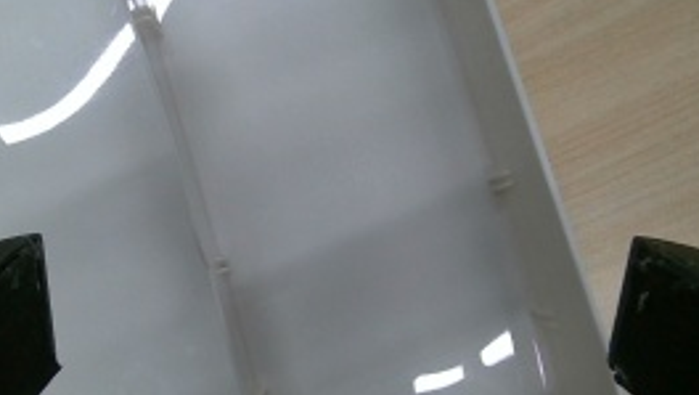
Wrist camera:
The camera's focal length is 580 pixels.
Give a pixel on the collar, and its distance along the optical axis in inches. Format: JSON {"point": null, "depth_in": null}
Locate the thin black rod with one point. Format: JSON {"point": null}
